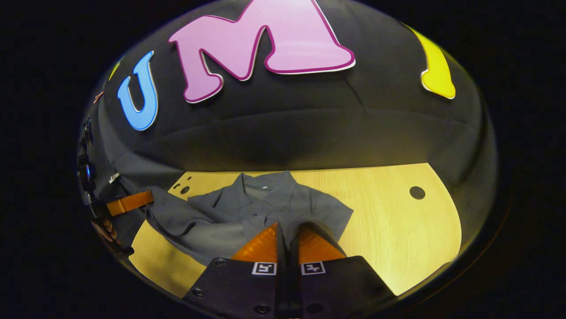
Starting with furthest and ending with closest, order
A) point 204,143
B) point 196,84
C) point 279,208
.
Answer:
point 204,143 > point 279,208 > point 196,84

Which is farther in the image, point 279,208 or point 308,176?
point 308,176

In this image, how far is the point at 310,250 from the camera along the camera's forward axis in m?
0.084

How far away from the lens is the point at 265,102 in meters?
0.260

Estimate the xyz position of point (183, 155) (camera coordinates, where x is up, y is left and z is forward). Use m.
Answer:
(0.036, 0.403, 0.465)

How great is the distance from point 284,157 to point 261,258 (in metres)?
0.345

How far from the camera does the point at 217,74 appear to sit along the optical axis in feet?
0.668

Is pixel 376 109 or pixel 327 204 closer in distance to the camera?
pixel 376 109

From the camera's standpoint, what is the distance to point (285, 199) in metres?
0.365

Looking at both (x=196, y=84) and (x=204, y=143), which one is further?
(x=204, y=143)

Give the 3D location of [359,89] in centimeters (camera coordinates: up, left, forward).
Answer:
(15.7, -14.3, 20.6)

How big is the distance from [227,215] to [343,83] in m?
0.447

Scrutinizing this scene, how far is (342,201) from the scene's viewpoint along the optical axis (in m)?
0.328

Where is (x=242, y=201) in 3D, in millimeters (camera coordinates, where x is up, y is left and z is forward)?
(-128, 121, 393)

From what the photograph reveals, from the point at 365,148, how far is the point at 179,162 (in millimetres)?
732

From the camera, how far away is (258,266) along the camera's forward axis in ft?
0.200

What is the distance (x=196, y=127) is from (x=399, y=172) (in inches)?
25.03

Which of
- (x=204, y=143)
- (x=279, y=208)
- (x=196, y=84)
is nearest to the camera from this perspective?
(x=196, y=84)

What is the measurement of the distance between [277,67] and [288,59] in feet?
0.086

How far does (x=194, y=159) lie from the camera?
1.589 ft

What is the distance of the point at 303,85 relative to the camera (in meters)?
0.221

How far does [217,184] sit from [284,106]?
0.416m

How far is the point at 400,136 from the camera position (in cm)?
27.0
